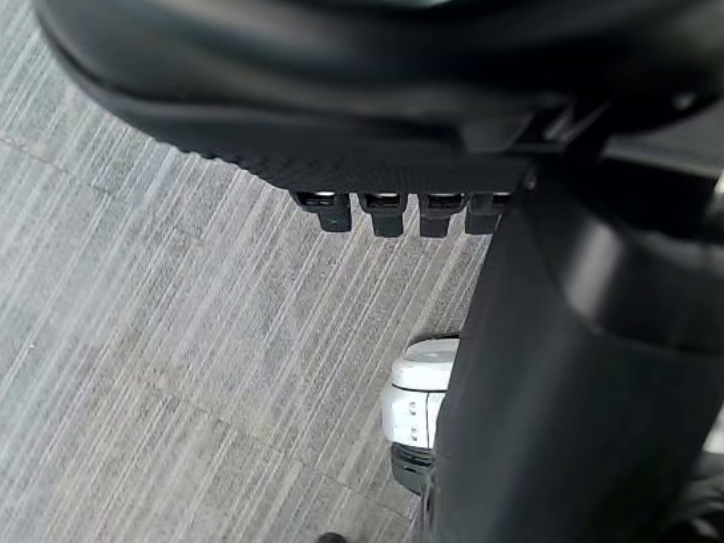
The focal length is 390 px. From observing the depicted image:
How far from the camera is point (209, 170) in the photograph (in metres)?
0.68

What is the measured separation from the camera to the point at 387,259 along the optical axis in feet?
2.08

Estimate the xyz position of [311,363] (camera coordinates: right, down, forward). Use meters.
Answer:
(-0.077, 0.145, 0.625)

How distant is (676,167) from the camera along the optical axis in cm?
4.8

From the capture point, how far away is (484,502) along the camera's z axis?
0.06 m

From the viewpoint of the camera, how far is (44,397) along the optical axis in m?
0.66

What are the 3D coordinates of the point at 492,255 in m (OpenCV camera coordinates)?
(0.023, -0.003, 0.067)

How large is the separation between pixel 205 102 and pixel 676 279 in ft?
0.21

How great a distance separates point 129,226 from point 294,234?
257 mm

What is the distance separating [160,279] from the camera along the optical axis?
0.66 m

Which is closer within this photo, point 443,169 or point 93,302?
point 443,169

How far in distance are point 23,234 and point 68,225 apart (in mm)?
74

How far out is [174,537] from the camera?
616mm

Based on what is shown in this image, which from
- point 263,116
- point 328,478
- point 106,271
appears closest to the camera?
point 263,116

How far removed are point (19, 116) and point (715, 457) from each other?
933 millimetres

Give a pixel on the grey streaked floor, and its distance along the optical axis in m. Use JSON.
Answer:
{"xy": [133, 329], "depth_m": 0.658}

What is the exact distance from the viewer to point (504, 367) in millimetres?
55

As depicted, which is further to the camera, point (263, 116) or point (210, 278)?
point (210, 278)
